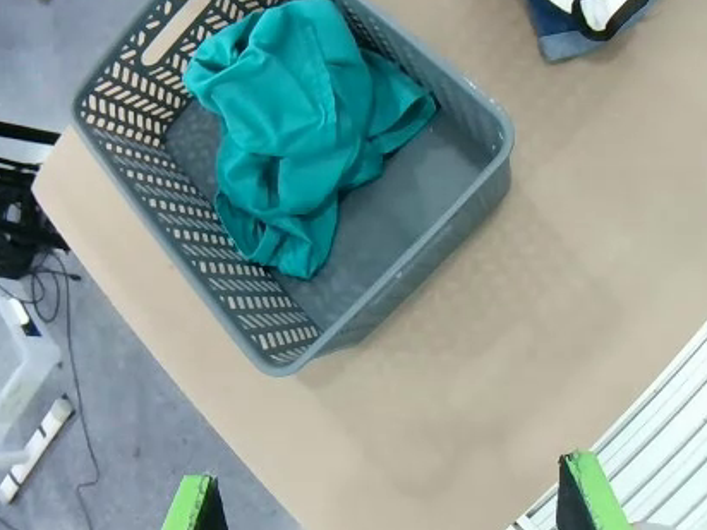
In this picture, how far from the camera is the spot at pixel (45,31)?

72.4 inches

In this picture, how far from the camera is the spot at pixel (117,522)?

62.8 inches

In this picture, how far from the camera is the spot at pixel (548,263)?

18.0 inches

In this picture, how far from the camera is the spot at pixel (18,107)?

72.7 inches

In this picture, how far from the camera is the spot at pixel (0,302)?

63.3 inches

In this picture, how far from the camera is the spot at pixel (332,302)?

20.0 inches

